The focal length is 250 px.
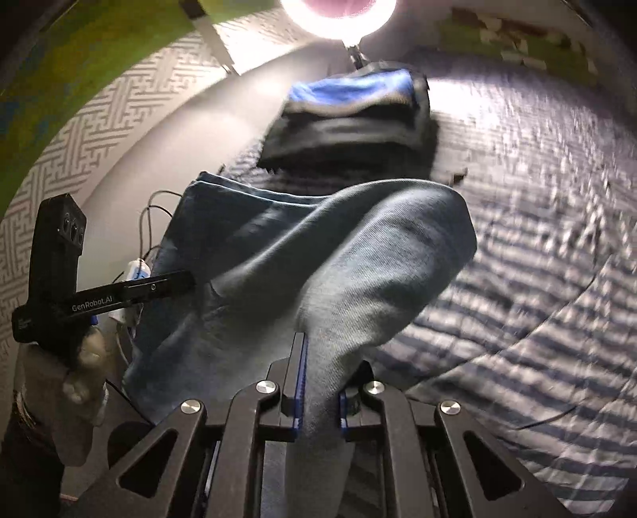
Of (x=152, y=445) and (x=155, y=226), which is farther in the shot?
(x=155, y=226)

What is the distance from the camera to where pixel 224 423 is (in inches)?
2.43

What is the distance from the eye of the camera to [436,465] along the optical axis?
50 mm

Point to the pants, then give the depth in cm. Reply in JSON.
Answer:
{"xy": [319, 255], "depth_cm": 15.6}

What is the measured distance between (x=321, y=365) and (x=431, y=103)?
0.558m

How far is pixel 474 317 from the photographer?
0.165 meters

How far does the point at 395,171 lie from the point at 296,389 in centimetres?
30.4

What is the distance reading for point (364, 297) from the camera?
0.329 feet

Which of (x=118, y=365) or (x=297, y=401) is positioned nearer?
(x=297, y=401)

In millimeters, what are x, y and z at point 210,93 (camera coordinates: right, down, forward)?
(-266, -442, 423)

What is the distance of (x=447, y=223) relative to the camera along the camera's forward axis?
111 mm

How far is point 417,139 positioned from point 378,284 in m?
0.259

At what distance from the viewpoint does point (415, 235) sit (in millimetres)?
108

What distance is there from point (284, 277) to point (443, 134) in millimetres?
353

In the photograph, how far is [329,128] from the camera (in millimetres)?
300

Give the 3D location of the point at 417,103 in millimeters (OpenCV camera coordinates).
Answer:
(146, -260, 279)

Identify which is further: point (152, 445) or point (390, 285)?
point (390, 285)

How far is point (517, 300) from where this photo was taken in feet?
0.503
